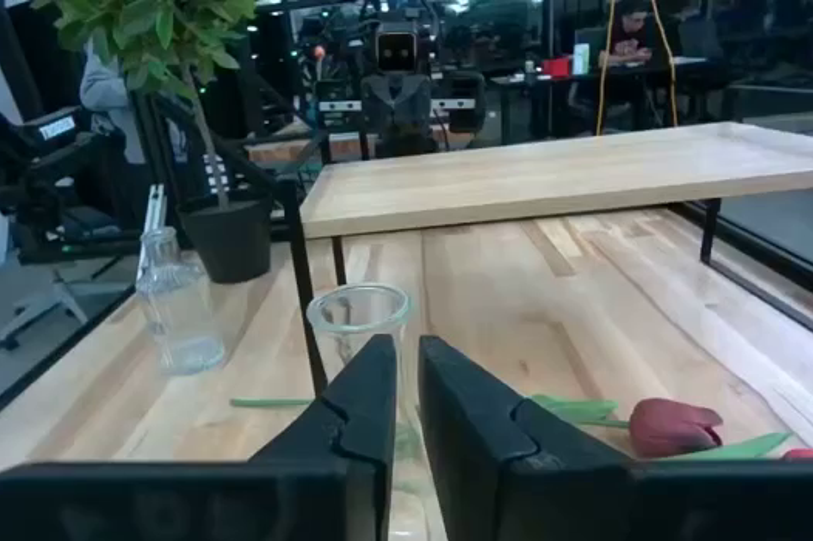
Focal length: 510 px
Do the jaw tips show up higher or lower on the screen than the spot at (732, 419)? higher
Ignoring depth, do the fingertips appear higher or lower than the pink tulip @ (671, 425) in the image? higher
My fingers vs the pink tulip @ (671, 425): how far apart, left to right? 16.2 centimeters to the right
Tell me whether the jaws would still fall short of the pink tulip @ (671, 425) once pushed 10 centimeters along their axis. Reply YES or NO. YES
